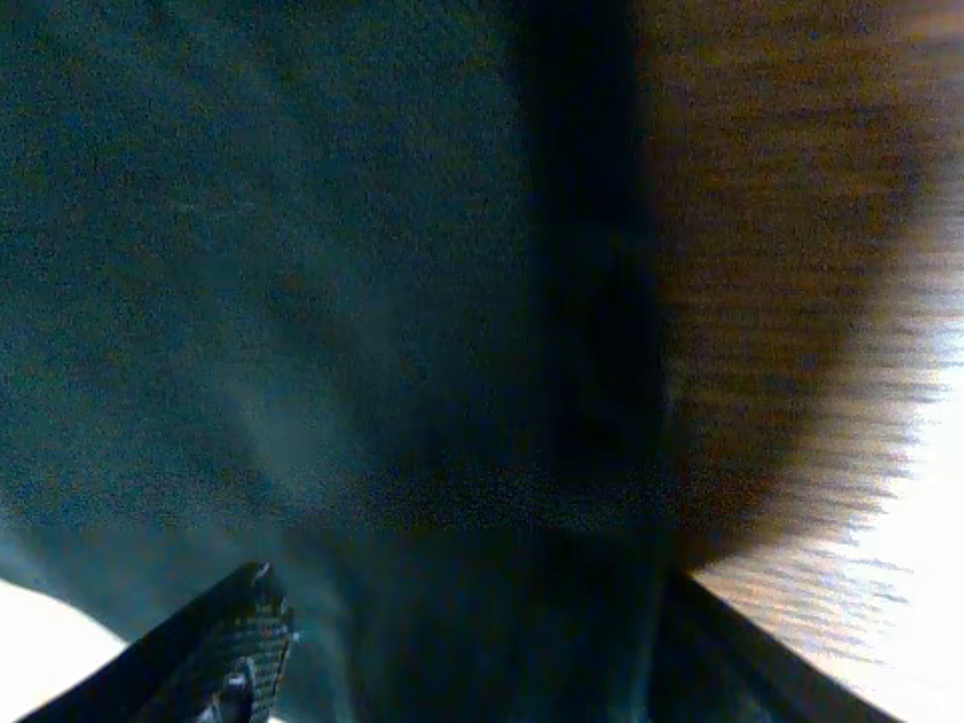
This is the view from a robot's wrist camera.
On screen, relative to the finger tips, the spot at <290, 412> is higher.
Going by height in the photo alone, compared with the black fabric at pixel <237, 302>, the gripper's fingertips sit lower.
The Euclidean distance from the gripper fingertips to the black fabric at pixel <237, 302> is 5.5cm.
